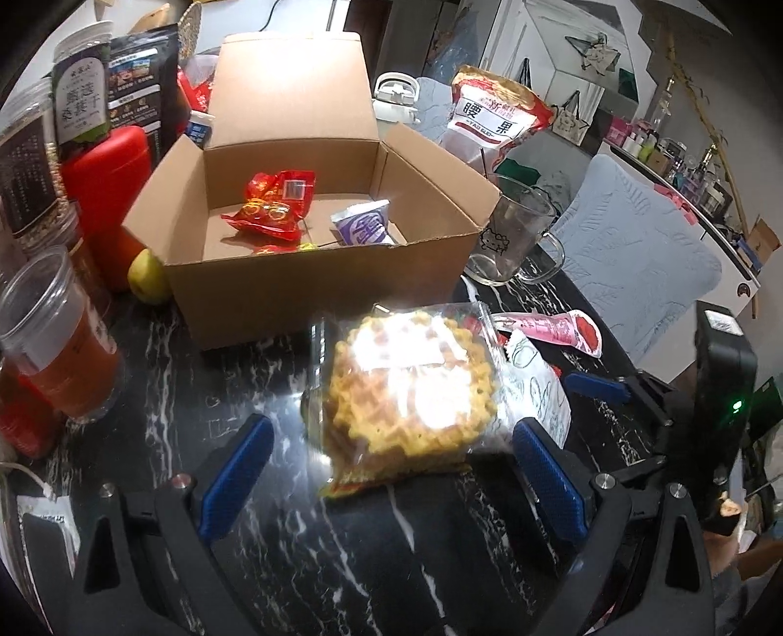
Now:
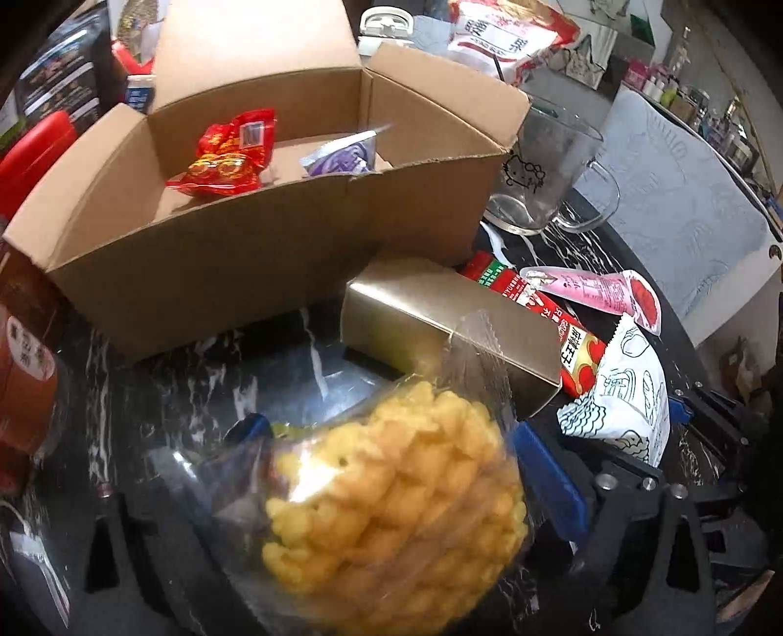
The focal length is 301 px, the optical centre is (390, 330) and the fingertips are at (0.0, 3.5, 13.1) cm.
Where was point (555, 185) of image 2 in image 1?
[517, 249]
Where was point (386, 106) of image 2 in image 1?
[395, 177]
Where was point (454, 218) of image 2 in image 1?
[443, 275]
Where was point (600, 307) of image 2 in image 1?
[549, 340]
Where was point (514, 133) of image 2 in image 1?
[487, 217]
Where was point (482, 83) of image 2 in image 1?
[468, 173]
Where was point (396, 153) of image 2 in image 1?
[403, 220]
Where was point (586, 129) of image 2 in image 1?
[545, 205]
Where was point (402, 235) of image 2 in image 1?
[408, 285]
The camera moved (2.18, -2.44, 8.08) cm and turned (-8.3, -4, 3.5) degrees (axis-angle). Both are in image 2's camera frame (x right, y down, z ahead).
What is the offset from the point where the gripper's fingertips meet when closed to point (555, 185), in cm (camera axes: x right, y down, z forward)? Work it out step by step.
Same point in image 1: (517, 249)
Lens distortion: too large to triangulate
Depth by eye ≈ 17.6 cm
Right of the camera ≈ 12.0 cm
Down from the camera ≈ -10.6 cm
From the fingertips = (right, down, depth) - fingertips = (12.0, -10.6, 17.6) - (0.0, 3.5, 13.1) = (12.0, -14.1, 4.5) cm
Between the fingers? no
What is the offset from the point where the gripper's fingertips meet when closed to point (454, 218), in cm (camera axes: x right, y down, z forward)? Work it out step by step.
Same point in image 1: (443, 275)
Lens distortion: small
Corrected for the turn = (443, 275) rotated by (8.3, 4, -3.5) degrees = (462, 223)
Disparity in x = 462 - 454 = 8 px, too small to triangulate
Depth by eye ≈ 15.3 cm
Right of the camera ≈ 3.5 cm
Down from the camera ≈ -6.1 cm
From the fingertips = (right, down, depth) - fingertips = (3.5, -6.1, 15.3) - (0.0, 3.5, 13.1) = (3.5, -9.6, 2.2) cm
Between the fingers? no
